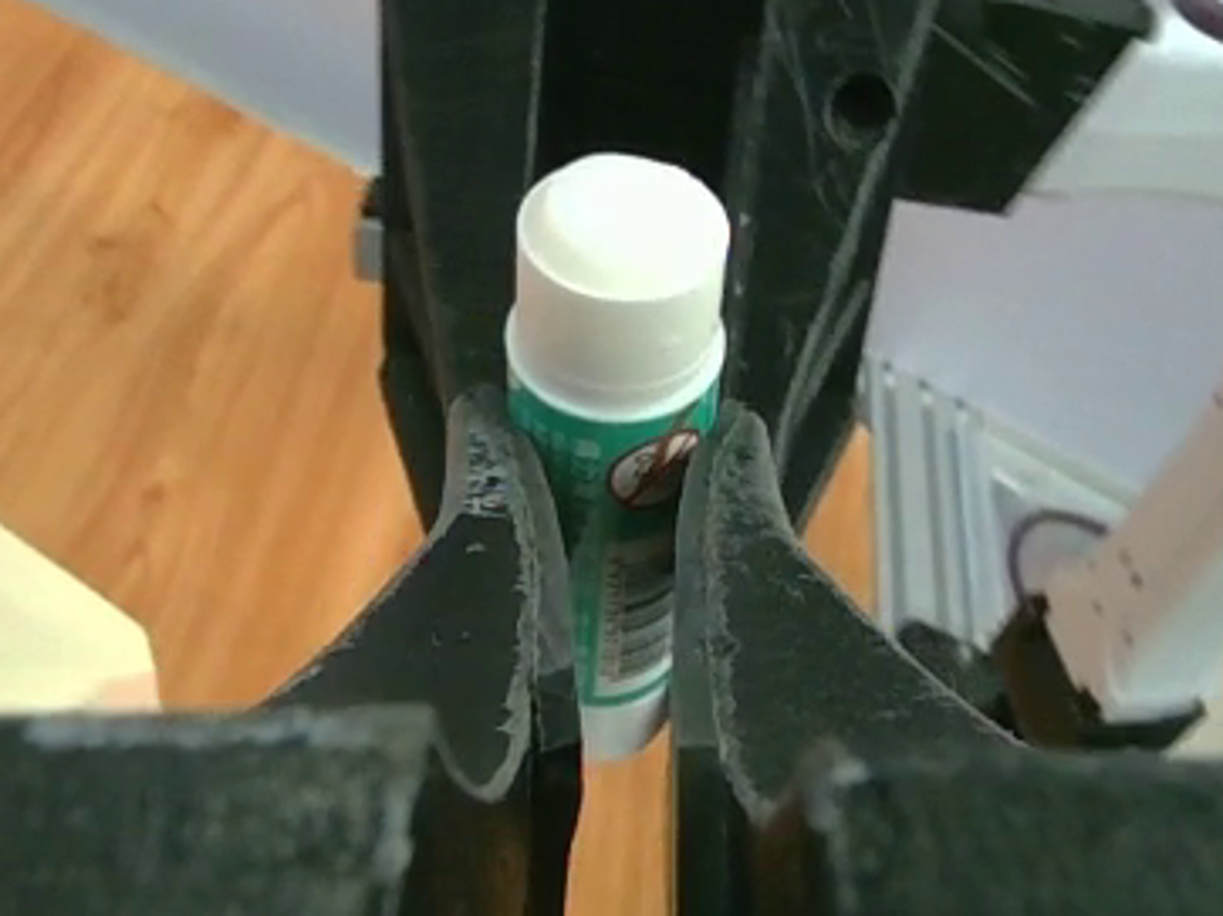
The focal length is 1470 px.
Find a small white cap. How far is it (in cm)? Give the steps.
Position in the image: (623, 221)
Edges: (610, 410), (626, 157)
Apparent span = √((626 − 610)² + (410 − 157)²) = 254 px
Real span ≈ 2.1 cm
Depth = focal length × real span ÷ apparent span = 1470 × 2.1 ÷ 254 = 12.2 cm
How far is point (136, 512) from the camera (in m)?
0.602
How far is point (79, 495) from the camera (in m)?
0.593
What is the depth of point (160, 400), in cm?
64.8
